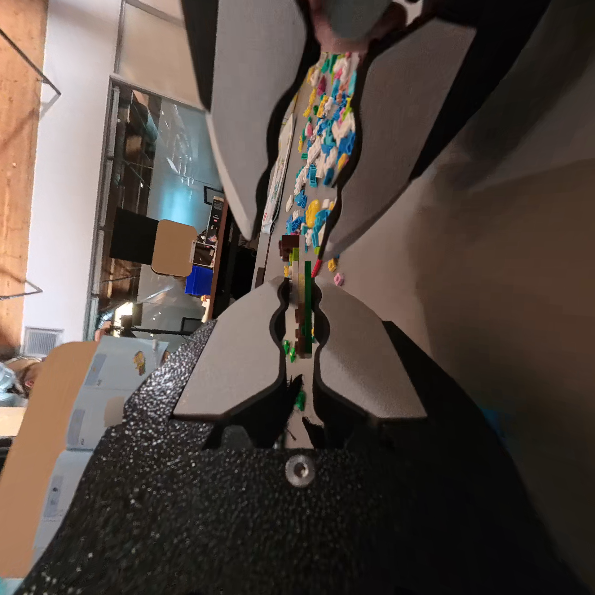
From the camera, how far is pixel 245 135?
3.57 inches

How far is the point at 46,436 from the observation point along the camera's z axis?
418 millimetres

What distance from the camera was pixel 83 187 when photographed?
3.185m

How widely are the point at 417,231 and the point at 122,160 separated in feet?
14.453

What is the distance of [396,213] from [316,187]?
17.2 centimetres

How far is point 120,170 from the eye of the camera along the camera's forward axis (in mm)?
3362

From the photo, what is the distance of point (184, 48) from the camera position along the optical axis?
334.2 centimetres

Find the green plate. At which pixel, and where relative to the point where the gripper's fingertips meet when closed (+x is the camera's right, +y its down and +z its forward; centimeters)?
(307, 309), offset (0.5, 1.5, -2.4)

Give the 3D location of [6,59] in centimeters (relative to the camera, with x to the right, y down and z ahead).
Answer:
(-320.6, -262.1, 275.5)

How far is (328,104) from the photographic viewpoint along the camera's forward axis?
0.931ft

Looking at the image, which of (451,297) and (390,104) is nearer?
(390,104)

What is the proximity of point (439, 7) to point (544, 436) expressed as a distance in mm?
122

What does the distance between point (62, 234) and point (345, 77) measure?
4.263 m

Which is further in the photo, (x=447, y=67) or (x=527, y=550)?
(x=447, y=67)

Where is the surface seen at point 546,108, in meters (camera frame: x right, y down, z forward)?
(0.083, -0.063, 0.083)

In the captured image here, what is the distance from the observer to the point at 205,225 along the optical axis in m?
3.750

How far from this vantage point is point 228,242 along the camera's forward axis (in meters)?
1.774

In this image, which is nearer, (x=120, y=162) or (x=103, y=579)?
(x=103, y=579)
